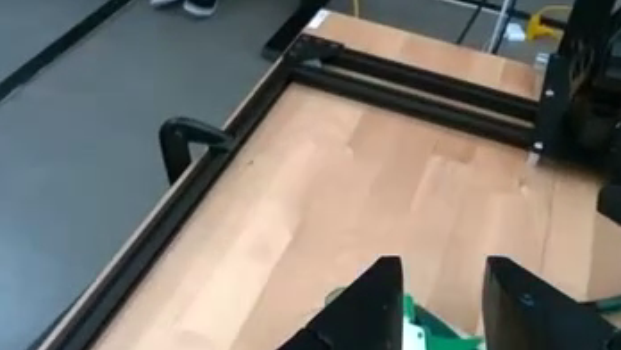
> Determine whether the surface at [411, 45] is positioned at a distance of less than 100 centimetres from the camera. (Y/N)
Y
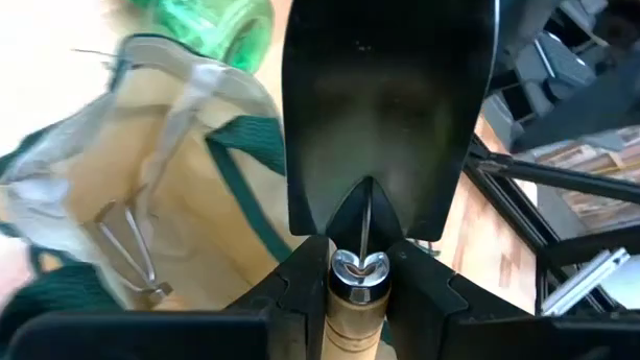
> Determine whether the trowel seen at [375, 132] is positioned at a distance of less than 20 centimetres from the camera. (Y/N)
Y
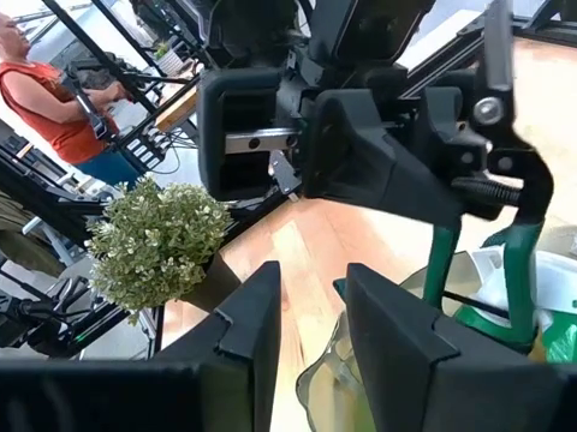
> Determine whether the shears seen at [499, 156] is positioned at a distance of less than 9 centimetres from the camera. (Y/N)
N
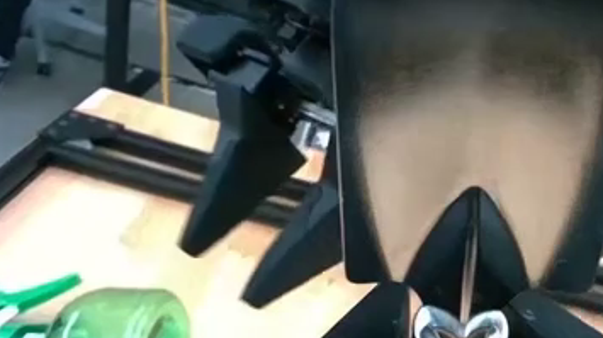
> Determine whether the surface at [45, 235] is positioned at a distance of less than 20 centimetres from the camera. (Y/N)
N
